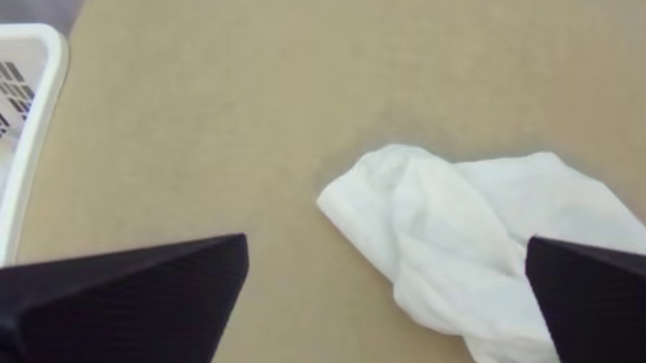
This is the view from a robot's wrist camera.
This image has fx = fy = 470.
how much farther is the white basket at pixel (x=48, y=59) compared to the spot at (x=161, y=362)
[A] 0.169 m
[B] 0.299 m
B
Which has the larger distance to the camera, the spot at (x=306, y=48) or the spot at (x=347, y=333)?
[A] the spot at (x=347, y=333)
[B] the spot at (x=306, y=48)
B
Camera distance of the spot at (x=630, y=194)?
[A] 0.318 m
[B] 0.522 m
A
Roughly how far is the spot at (x=246, y=133) from the white basket at pixel (x=48, y=59) in the actual scene?
[A] 0.434 m
[B] 0.213 m
B
Identify the one closer to the camera: the spot at (x=226, y=175) or the spot at (x=29, y=53).
[A] the spot at (x=29, y=53)
[B] the spot at (x=226, y=175)
B
What distance is the spot at (x=246, y=133) from the camera at?
[A] 0.352 m
[B] 0.541 m
[C] 0.831 m
[D] 0.229 m
A
